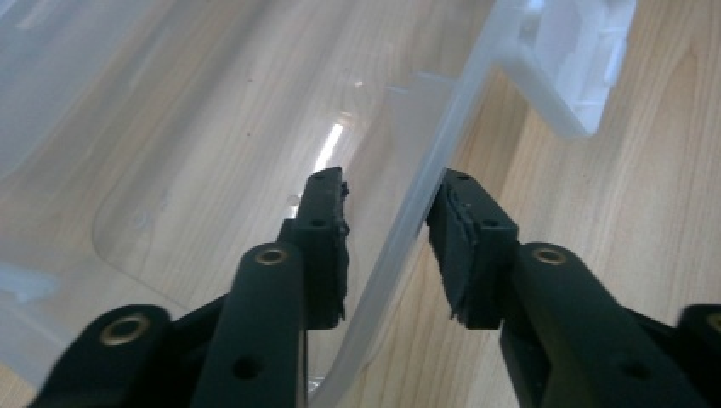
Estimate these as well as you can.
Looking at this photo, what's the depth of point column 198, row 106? 22.4 centimetres.
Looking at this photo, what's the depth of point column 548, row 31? 10.2 centimetres.
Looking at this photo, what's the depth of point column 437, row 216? 9.8 centimetres.
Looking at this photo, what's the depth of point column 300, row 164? 19.9 centimetres.
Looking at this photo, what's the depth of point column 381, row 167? 19.2 centimetres.
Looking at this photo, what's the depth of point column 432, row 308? 16.5 centimetres.
